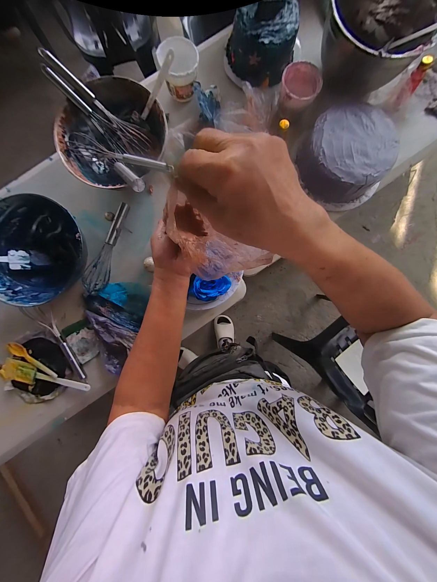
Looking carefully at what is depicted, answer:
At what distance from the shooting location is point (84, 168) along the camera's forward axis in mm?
497

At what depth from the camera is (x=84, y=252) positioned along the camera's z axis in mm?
462

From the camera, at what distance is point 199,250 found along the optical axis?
0.866 feet

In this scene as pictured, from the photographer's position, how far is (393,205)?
130.4cm

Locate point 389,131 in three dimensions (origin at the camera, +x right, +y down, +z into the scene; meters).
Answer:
(0.396, -0.370, 0.470)

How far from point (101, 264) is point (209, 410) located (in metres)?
0.440

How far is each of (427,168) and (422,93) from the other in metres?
1.149

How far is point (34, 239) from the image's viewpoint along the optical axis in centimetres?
52.7

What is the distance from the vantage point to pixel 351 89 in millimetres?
511

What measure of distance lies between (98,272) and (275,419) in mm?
511

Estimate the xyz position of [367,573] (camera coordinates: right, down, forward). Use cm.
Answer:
(8.9, 16.9, 12.1)

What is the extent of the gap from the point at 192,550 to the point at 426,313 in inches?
11.92

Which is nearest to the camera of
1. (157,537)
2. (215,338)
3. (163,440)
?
(157,537)

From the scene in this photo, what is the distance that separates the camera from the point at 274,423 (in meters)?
0.245

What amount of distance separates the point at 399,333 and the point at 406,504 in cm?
14.5

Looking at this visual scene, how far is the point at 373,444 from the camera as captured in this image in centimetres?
18.2

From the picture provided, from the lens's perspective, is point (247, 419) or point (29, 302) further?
point (29, 302)

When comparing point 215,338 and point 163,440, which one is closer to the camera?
point 163,440

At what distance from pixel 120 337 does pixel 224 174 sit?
47.5 cm

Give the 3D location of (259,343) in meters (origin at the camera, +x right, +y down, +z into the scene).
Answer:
(0.258, 0.325, 1.269)

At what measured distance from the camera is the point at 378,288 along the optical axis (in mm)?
207

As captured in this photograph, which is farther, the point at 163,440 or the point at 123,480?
the point at 163,440

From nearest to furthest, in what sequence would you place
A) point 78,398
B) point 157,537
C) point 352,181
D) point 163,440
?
point 157,537 < point 163,440 < point 352,181 < point 78,398
